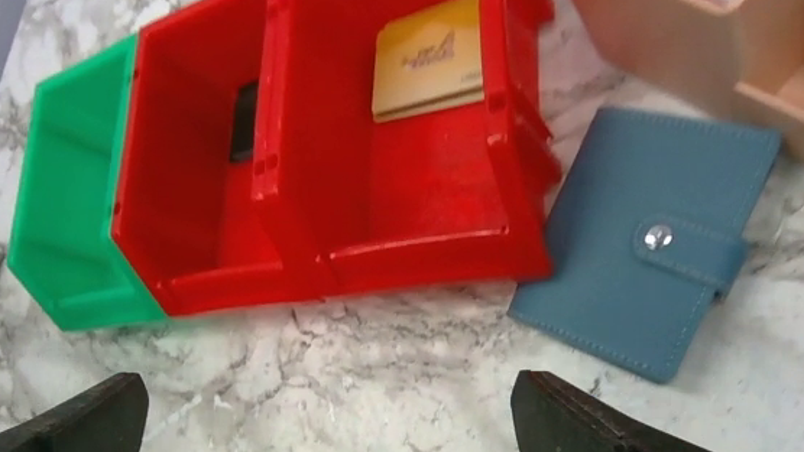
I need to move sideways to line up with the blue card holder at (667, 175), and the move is 5.3 in right.
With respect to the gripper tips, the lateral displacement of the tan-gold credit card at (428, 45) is 1.9 in right.
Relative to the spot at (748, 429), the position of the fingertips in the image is higher.
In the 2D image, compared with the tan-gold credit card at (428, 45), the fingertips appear lower.
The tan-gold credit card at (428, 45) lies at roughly 13.6 in from the camera.
